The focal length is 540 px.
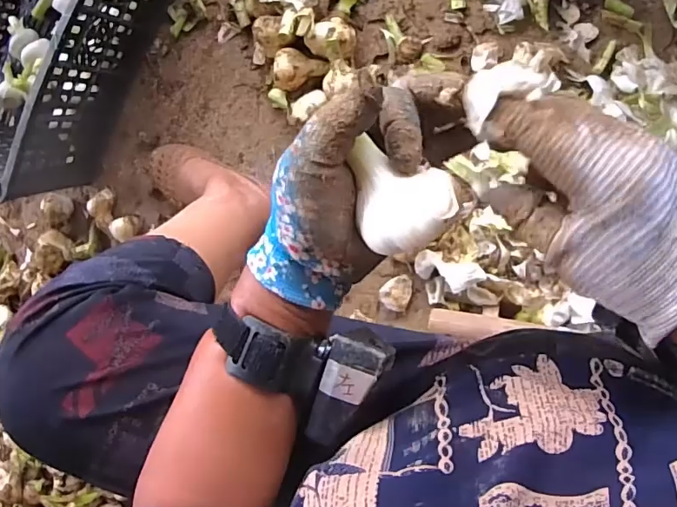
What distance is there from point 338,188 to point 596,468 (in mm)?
191

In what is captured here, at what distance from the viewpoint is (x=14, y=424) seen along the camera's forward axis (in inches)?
11.97

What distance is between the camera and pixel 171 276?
441mm

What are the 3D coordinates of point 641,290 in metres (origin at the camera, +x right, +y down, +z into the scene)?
(0.133, 0.016, 0.209)

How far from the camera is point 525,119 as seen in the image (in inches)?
8.41

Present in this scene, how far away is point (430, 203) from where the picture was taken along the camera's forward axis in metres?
0.253

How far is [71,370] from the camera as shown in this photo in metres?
0.314

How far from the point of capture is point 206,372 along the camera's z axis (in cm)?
29.9

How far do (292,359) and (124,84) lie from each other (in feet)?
1.954

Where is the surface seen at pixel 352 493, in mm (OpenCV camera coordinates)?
(4, 114, 236)

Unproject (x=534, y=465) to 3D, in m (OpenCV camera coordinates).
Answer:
(0.095, 0.106, 0.237)

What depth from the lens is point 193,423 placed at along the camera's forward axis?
0.953 ft

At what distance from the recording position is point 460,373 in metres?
0.314

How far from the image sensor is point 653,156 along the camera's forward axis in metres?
0.196

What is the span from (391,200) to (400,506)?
145 mm

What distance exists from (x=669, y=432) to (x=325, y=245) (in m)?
0.211
